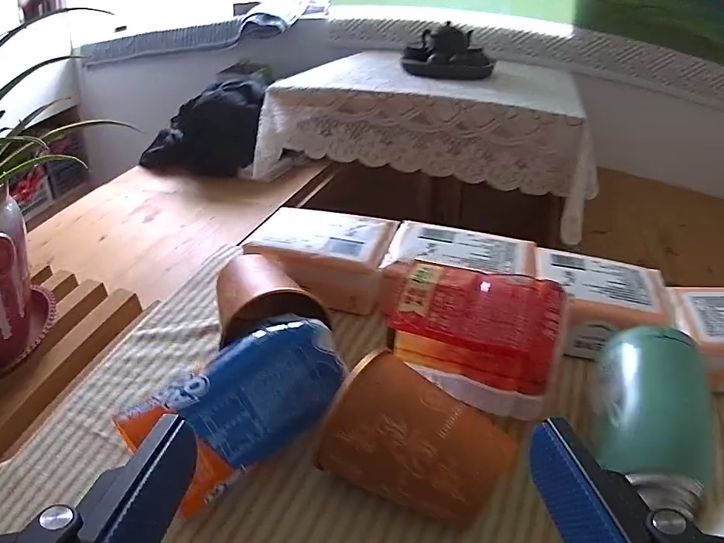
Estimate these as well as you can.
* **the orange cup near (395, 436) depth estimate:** 21.3 centimeters.
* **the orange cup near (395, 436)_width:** 6.0 centimeters.
